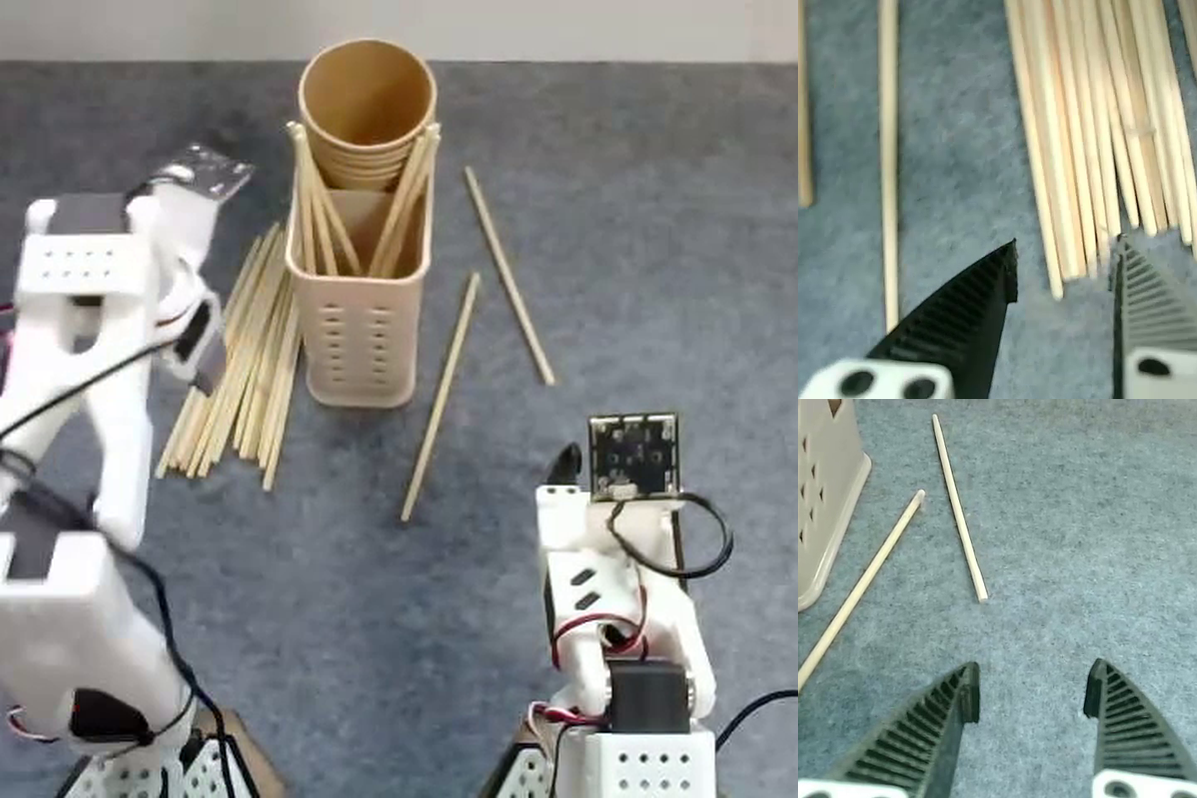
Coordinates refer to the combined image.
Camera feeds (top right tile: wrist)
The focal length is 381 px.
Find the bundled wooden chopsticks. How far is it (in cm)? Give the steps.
Position in the image: (1097, 137)
Endpoints: (1027, 146), (1185, 120)
Apparent span = √((1185 - 1027)² + (146 - 120)²) = 160 px
True span ≈ 6.5 cm
Distance from the camera = focal length · true span / apparent span = 381 · 6.5 / 160 = 15.5 cm
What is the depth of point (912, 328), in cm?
9.1
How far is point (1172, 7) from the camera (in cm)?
14.5
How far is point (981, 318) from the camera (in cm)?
9.7
